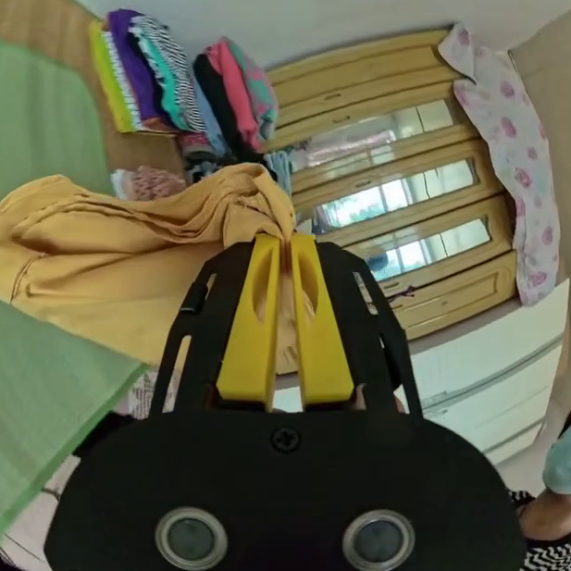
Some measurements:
estimated 3D distance, the spot at column 417, row 277 to the spot at column 428, row 364: 48.0 cm.
viewer distance to the spot at column 417, row 277: 113.9 cm.
the spot at column 428, row 364 distance to camera: 123.1 cm.
